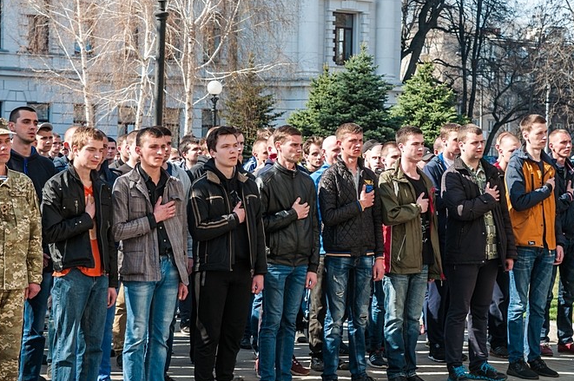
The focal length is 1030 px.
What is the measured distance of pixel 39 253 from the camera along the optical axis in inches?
305

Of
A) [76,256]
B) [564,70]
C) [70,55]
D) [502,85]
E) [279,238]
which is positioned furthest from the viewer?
[502,85]

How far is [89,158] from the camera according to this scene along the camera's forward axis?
768cm

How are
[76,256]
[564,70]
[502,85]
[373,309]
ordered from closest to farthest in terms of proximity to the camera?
1. [76,256]
2. [373,309]
3. [564,70]
4. [502,85]

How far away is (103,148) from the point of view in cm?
777

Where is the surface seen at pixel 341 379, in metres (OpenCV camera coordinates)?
(0.54, 1.87, 10.13)

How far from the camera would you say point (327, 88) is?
3882cm

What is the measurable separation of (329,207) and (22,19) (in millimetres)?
33357

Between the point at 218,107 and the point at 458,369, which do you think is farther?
the point at 218,107

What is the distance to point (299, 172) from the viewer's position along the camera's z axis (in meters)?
9.28

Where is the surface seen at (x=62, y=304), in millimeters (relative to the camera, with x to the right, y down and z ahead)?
(-1655, 841, 7625)

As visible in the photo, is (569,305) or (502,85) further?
(502,85)

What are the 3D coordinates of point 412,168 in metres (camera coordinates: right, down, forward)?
(1.20, -0.21, 9.85)

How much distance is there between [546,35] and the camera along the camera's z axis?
52656 mm

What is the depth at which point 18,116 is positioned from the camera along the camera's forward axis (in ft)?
30.1

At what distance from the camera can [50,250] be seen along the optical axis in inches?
303

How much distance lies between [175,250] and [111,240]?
2.02ft

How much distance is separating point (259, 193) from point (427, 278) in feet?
6.83

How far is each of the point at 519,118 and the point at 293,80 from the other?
18.5 metres

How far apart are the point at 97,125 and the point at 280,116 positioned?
298 inches

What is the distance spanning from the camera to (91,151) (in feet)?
25.2

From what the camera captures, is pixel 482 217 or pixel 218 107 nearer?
pixel 482 217

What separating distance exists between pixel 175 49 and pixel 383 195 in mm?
24304
